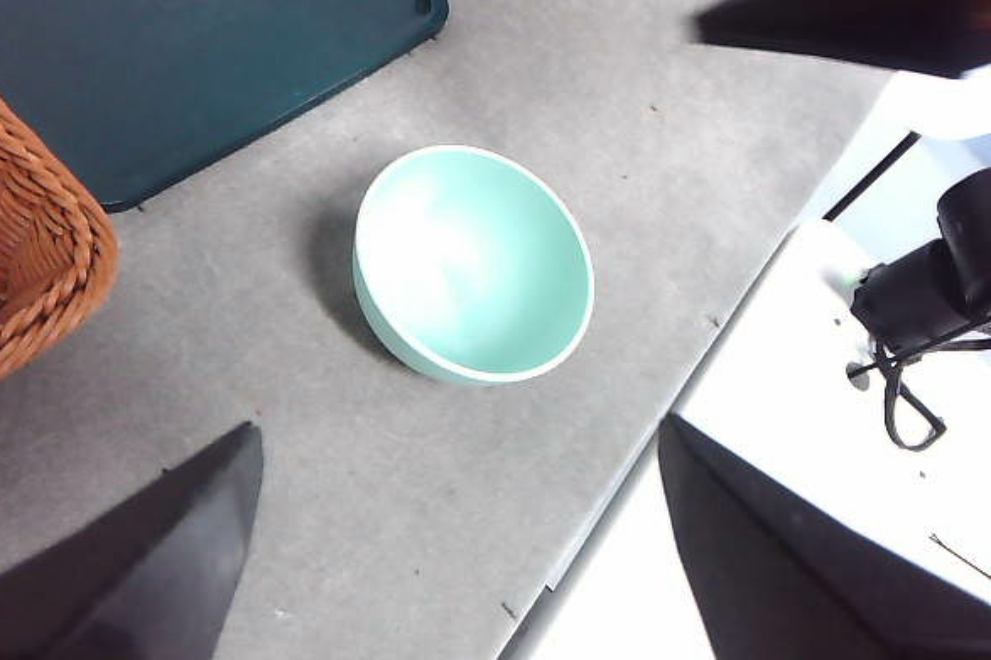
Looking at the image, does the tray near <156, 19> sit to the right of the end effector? no
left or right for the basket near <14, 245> It's left for the basket near <14, 245>.
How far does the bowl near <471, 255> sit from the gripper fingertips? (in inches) About 11.8 in from the bowl near <471, 255>.
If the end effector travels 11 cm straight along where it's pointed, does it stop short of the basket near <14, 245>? yes
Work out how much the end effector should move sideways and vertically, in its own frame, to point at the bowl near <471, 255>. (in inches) The sideways and vertical offset from the gripper's axis to the bowl near <471, 255> is 0.1 in right and 3.0 in down.
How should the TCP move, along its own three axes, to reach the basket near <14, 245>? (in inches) You'd move 6.8 in left, 1.1 in down and 6.8 in forward.
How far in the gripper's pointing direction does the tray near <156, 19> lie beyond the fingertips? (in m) 0.313 m more.
